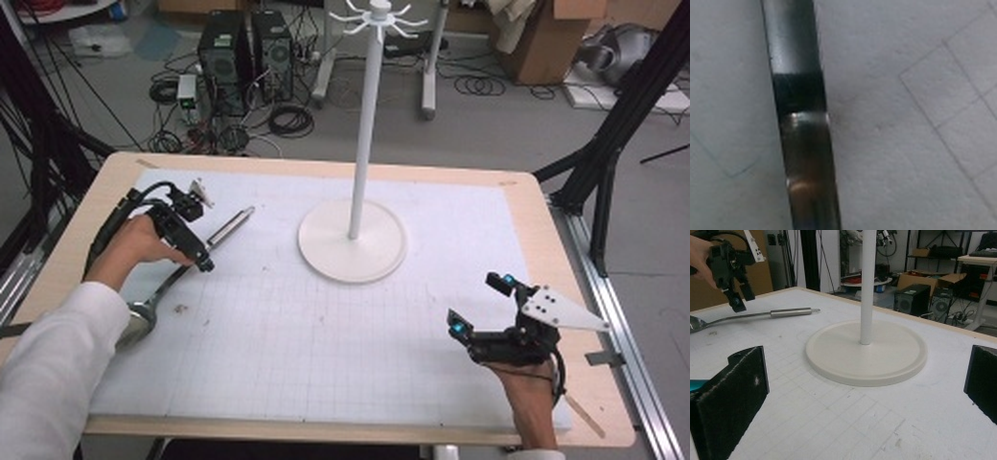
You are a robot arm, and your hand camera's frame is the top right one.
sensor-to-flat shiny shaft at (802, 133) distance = 13.0 cm
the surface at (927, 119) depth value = 14.7 cm
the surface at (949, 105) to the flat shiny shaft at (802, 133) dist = 5.5 cm
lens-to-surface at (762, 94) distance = 13.9 cm
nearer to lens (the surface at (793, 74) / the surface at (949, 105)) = the surface at (793, 74)
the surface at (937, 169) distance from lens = 15.2 cm
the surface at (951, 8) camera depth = 13.7 cm
